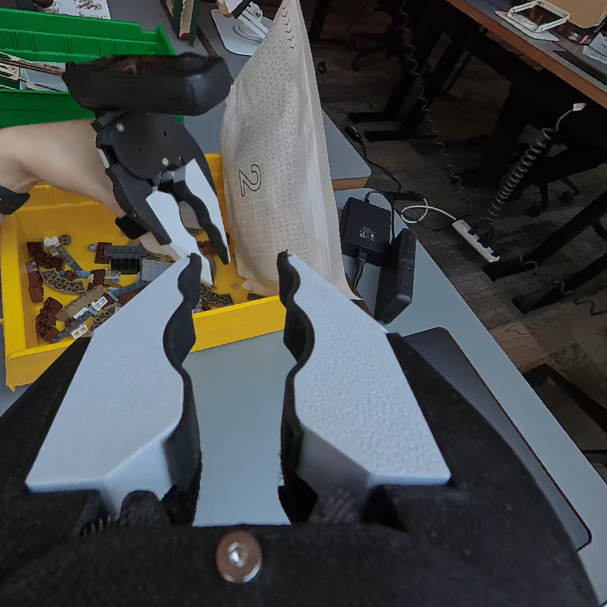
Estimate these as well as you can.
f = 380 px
depth to the spot at pixel (136, 452):
64 mm
the spot at pixel (352, 440) camera depth:
72 mm
greater camera distance (the spot at pixel (396, 165), the spot at pixel (82, 139)):
The spot at pixel (396, 165)
the spot at pixel (337, 430)/the spot at pixel (574, 515) farther from lens:
The spot at pixel (574, 515)
distance from camera to the spot at pixel (12, 86):
473 mm
Euclidean distance the spot at pixel (82, 139) to the spot at pixel (337, 430):
316 mm
direct distance the spot at pixel (396, 165)–the spot at pixel (12, 86):
2012 mm
